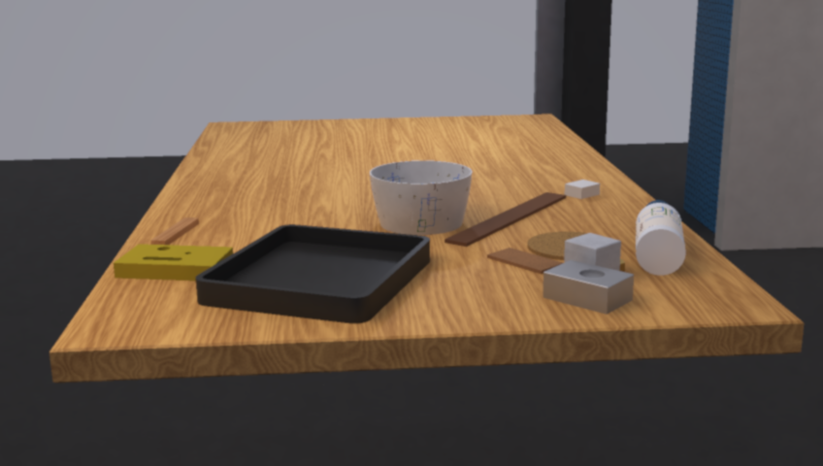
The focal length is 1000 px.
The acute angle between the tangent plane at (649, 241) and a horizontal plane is 90 degrees.
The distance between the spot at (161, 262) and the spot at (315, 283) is 15.7 centimeters.
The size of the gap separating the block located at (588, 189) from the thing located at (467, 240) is 1.1 centimeters.
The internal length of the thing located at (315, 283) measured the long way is 17.8 centimeters.
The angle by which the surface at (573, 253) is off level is 90 degrees.
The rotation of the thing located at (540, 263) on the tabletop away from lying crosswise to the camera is 47 degrees.
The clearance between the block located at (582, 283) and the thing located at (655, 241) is 6.6 centimeters.
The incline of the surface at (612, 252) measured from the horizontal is 90 degrees.
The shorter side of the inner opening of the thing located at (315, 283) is 15.6 centimeters.
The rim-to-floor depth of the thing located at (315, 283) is 1.7 centimeters.
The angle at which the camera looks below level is 17 degrees.
